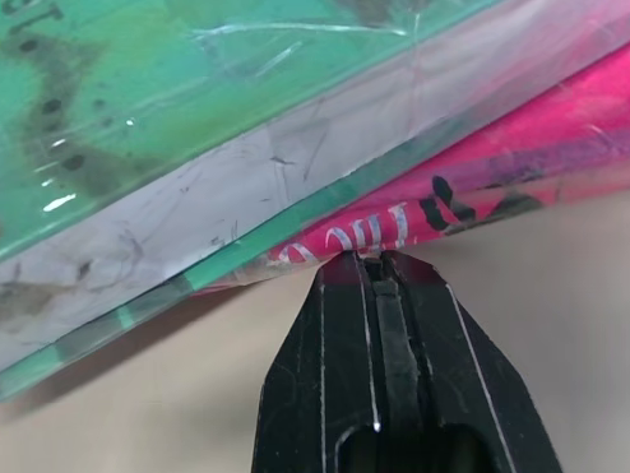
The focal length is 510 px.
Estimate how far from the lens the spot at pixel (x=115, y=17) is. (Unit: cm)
8.3 cm

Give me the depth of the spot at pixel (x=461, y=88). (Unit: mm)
86 mm

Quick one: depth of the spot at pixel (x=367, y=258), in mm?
85 mm

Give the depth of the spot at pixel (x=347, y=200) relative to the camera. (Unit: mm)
90 mm

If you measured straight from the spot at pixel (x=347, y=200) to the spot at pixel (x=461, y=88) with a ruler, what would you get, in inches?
1.1 in

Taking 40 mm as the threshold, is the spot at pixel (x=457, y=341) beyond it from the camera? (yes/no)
Yes

